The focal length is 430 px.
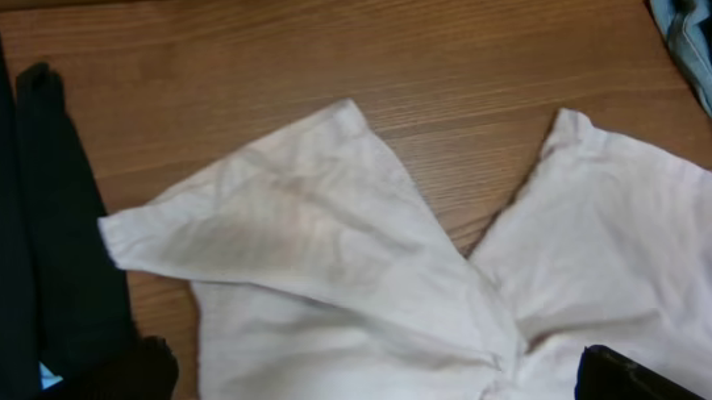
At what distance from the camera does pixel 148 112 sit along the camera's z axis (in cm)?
41.3

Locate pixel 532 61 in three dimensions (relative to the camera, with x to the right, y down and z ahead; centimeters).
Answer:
(19.7, -15.5, 47.0)

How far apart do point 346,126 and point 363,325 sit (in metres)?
0.20

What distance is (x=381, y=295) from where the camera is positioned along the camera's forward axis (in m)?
0.41

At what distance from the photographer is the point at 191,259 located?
0.40 metres

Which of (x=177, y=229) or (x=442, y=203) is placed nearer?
(x=177, y=229)

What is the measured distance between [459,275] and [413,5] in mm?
292

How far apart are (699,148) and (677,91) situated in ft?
0.24

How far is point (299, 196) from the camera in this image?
41.8 cm

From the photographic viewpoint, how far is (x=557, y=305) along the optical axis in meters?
0.43

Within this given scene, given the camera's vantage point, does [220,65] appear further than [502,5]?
No

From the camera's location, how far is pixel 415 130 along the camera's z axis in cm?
44.2

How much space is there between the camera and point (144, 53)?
0.42m

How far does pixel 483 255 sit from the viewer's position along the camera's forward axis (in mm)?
430

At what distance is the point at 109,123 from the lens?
40.8 cm

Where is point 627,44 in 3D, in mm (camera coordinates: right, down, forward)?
(320, -184, 489)

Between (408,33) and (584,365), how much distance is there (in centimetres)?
42.5

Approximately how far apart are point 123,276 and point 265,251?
12.5 centimetres

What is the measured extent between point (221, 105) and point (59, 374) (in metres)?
0.27

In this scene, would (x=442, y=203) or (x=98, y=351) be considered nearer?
(x=98, y=351)

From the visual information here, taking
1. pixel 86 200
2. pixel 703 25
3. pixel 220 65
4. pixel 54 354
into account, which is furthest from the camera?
pixel 703 25

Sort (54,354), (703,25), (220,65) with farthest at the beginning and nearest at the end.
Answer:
1. (703,25)
2. (220,65)
3. (54,354)

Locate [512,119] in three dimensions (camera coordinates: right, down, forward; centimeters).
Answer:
(17.0, -8.8, 45.7)
